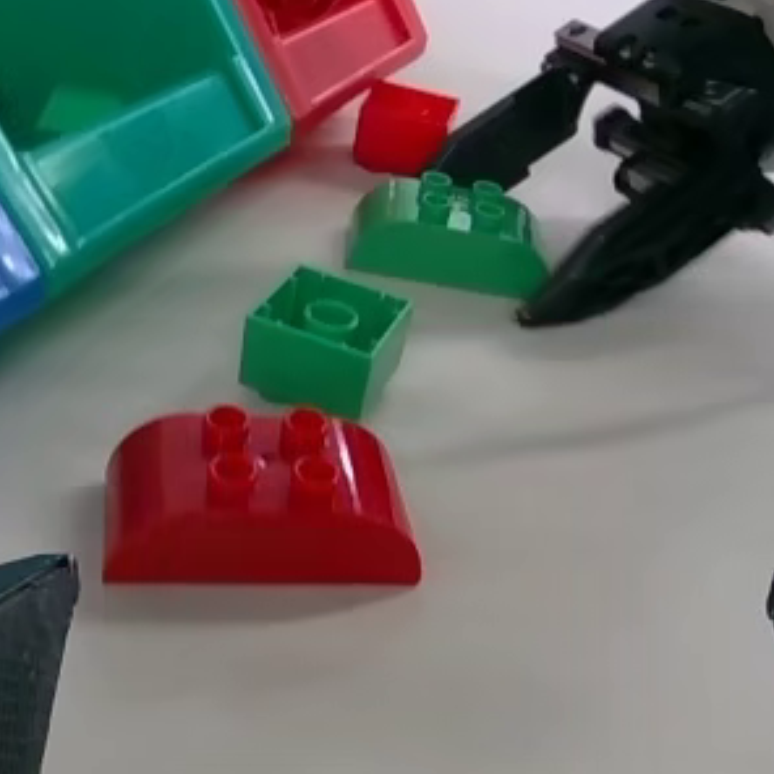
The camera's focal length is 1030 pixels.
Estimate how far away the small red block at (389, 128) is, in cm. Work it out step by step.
Physical span ≈ 2.9 cm
Edges: (359, 121), (443, 141)
Apparent span = √((443 - 359)² + (141 - 121)²) = 86 px
Depth = focal length · physical span / apparent span = 1030 · 2.9 / 86 = 34.7 cm
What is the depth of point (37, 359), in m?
0.25
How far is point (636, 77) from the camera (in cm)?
31.8
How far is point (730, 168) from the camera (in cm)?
30.5
